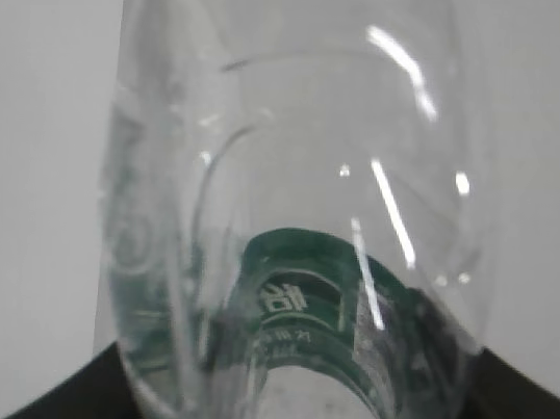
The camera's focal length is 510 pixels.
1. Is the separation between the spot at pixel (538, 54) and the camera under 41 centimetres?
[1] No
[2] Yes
2
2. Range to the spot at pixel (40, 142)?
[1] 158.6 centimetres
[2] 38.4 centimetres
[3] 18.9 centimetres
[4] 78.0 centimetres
2
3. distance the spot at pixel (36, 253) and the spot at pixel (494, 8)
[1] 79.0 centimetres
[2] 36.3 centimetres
2
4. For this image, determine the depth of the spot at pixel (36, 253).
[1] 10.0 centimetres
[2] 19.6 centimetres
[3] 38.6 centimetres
3
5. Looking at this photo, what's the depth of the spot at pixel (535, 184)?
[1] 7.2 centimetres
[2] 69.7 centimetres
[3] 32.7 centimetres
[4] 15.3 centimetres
3
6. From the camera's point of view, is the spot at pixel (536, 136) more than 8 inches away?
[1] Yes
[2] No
1
